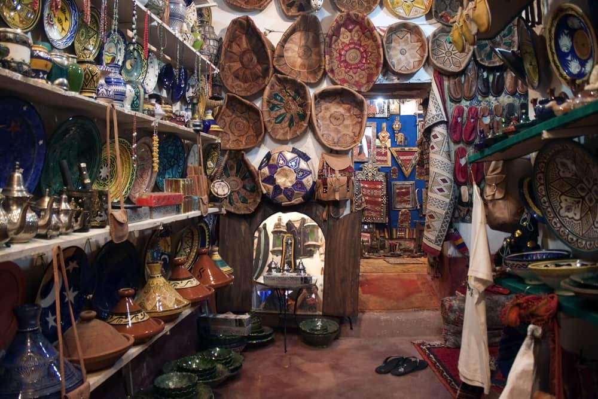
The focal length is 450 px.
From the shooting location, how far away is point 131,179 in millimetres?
2395

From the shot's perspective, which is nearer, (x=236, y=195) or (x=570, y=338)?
(x=570, y=338)

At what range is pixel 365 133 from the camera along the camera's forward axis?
749 cm

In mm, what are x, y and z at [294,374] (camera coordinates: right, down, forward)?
(-31, 1205, 3104)

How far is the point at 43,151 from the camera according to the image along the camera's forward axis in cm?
177

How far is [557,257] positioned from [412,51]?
2695 millimetres

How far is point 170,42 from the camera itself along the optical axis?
109 inches

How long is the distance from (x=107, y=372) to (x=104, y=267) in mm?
659

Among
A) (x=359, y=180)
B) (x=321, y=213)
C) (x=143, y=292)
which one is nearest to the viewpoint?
(x=143, y=292)

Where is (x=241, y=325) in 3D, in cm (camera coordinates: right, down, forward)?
(-43, 94, 333)

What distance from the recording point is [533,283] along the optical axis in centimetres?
168

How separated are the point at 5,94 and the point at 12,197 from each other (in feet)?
1.50

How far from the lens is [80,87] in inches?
68.4

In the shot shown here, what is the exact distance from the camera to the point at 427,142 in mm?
4676

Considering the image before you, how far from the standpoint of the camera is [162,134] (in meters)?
2.92

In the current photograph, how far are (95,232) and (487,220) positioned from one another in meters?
1.73

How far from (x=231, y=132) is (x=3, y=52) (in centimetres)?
262

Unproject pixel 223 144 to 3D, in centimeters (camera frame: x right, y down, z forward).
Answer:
(-65, -48, 391)

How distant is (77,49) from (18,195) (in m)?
0.97

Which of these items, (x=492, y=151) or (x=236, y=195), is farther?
(x=236, y=195)

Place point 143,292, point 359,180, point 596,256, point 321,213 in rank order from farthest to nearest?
point 359,180 > point 321,213 > point 143,292 > point 596,256

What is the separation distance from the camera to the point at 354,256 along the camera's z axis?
12.6ft

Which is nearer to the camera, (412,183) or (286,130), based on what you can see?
(286,130)
